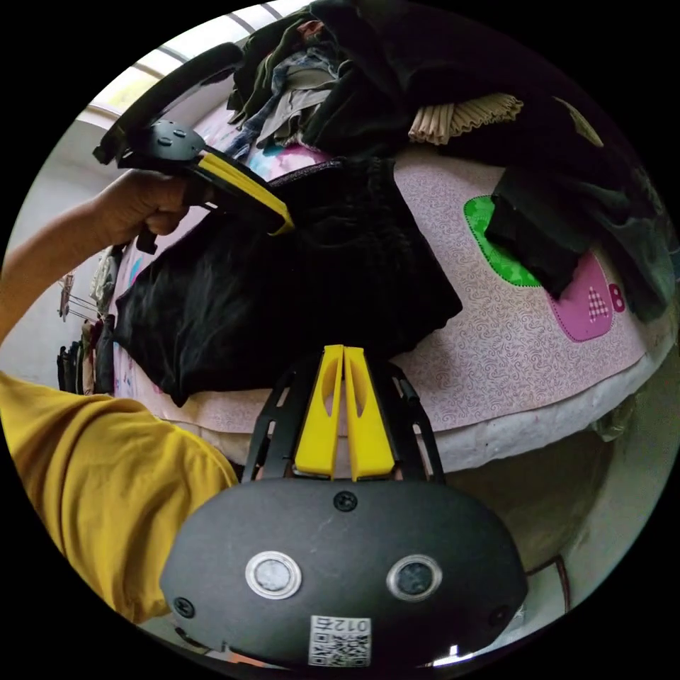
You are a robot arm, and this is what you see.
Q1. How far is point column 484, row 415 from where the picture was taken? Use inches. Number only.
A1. 6.7

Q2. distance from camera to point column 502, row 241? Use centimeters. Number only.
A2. 15.9

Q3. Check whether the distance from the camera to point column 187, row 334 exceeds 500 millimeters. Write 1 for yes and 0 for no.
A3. 0

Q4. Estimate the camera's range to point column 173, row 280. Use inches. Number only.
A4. 12.8

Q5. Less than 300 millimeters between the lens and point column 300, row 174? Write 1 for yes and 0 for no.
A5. 1

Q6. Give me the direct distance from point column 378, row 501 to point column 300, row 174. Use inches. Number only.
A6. 11.3

